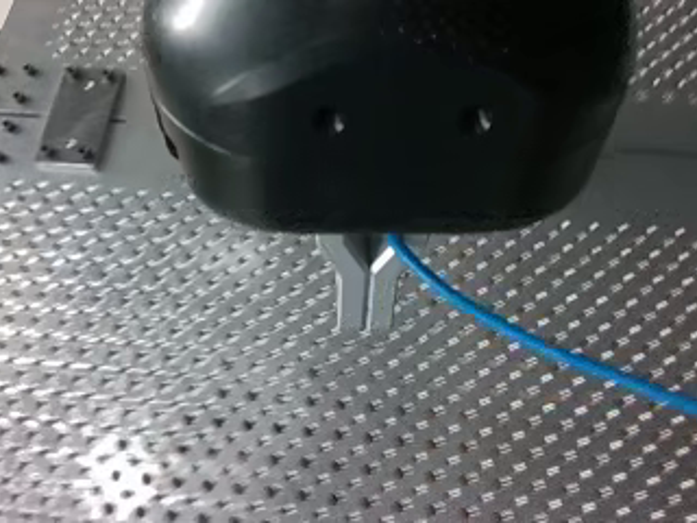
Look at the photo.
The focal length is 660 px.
- Say whether the spot at (101,83) is located less than 310 millimeters from the camera that shot this.
[A] No
[B] Yes
- [A] No
- I'm trying to figure out how much farther back the spot at (46,157) is than the spot at (654,421). Any idea?
[A] 198 millimeters
[B] 92 millimeters
- [B] 92 millimeters
- what depth is the spot at (155,404) at
[A] 267 millimeters
[B] 165 millimeters
[C] 432 millimeters
[D] 698 millimeters
- [C] 432 millimeters
- What's the depth to the spot at (205,356)?
[A] 1561 millimeters
[B] 836 millimeters
[C] 447 millimeters
[D] 2917 millimeters
- [C] 447 millimeters
